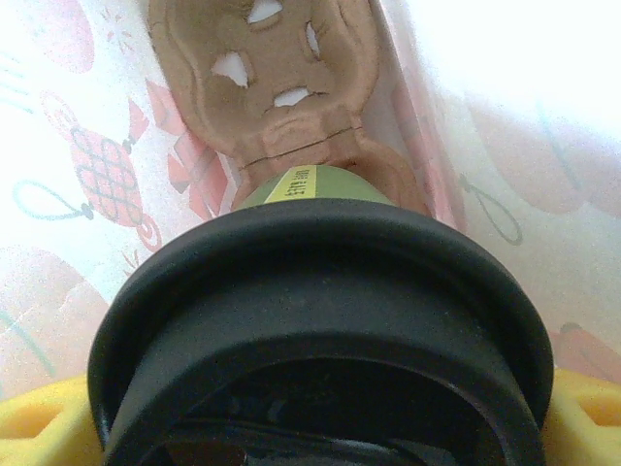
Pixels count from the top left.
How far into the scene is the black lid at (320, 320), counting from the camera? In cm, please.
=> Maybe 5.0 cm.
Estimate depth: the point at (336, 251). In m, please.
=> Estimated at 0.062 m.
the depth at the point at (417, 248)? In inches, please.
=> Its depth is about 2.4 in.
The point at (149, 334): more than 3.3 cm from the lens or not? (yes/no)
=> yes
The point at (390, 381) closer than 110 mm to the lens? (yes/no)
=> yes
